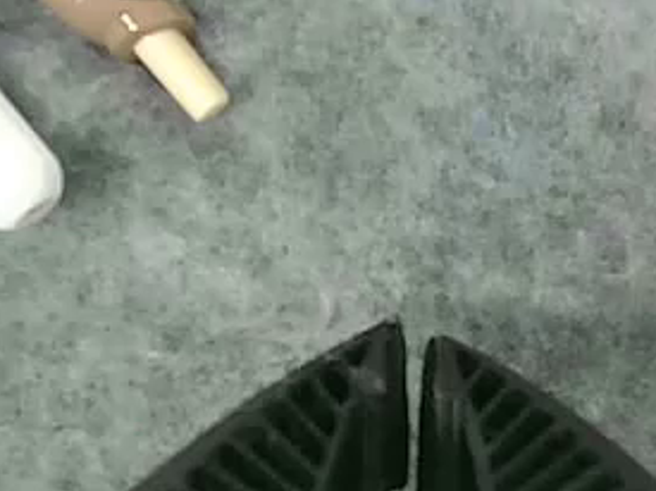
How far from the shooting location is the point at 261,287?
0.462 feet

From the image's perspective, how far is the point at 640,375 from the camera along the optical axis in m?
0.139

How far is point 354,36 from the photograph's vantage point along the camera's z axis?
0.467 ft

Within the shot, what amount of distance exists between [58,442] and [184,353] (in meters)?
0.018

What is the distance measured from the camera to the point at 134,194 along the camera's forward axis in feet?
0.465

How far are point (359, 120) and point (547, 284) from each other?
3.3 centimetres

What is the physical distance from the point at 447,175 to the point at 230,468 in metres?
0.050

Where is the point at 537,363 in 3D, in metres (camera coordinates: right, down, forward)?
(0.027, 0.016, 0.140)

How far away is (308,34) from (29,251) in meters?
0.044

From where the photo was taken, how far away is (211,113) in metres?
0.138

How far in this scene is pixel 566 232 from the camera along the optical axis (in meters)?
0.140

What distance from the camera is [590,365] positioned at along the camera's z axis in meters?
0.139

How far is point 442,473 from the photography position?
11.9cm

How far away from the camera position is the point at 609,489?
103 millimetres

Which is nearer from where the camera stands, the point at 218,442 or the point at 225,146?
the point at 218,442

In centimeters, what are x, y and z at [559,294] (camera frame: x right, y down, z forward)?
(3.0, 0.7, 14.0)

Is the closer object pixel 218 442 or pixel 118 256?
pixel 218 442

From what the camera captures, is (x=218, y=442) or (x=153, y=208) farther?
(x=153, y=208)

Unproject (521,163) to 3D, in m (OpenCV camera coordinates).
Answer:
(0.026, -0.011, 0.141)

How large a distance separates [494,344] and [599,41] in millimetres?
43
